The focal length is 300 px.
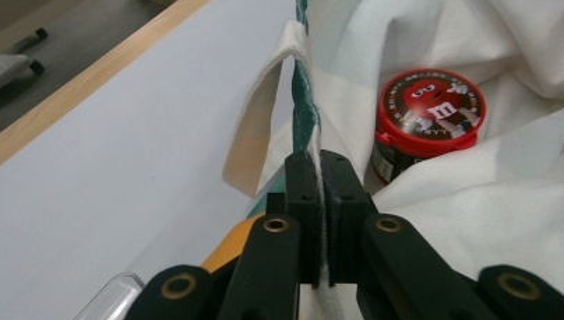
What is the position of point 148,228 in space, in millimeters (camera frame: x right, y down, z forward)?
(-116, 60, 264)

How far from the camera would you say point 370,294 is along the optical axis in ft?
0.24

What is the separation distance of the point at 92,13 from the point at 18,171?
6.192 ft

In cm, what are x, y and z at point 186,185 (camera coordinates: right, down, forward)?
(-8.9, 2.3, 28.1)

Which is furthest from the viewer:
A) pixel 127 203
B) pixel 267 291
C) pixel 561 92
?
pixel 127 203

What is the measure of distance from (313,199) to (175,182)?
0.23 metres

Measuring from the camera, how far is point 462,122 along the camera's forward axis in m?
0.18

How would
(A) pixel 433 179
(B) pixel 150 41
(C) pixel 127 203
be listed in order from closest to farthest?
(A) pixel 433 179
(C) pixel 127 203
(B) pixel 150 41

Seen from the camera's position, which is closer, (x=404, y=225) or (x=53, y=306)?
(x=404, y=225)

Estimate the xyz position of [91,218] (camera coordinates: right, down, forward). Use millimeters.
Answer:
(-178, 55, 281)

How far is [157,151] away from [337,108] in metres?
0.20

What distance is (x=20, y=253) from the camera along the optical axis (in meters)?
0.28

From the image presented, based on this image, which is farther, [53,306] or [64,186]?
[64,186]

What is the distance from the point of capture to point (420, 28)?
21.0cm

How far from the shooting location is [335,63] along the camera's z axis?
20.0cm

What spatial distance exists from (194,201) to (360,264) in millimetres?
215

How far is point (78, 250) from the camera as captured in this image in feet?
0.87

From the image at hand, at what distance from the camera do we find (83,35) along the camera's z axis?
1659mm

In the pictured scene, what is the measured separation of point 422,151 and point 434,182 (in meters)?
0.02

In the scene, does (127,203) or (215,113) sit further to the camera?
(215,113)

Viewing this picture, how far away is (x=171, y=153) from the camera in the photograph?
307 millimetres

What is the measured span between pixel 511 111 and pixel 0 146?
570 millimetres

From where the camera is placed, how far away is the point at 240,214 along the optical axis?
255 mm
